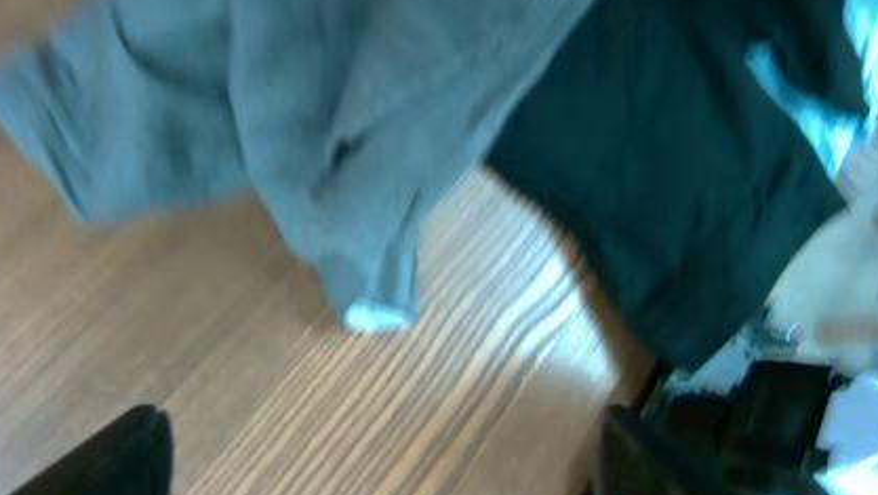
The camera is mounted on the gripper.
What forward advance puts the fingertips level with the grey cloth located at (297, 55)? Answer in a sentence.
It's 36.3 cm.
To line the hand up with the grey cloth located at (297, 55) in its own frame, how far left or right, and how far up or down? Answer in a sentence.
The gripper should go 5.7 cm to the left and 3.9 cm down.
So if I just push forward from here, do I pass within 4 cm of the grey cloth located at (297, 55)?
no
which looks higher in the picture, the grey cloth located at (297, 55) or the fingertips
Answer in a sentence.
In the picture, the grey cloth located at (297, 55) appears higher than the fingertips.
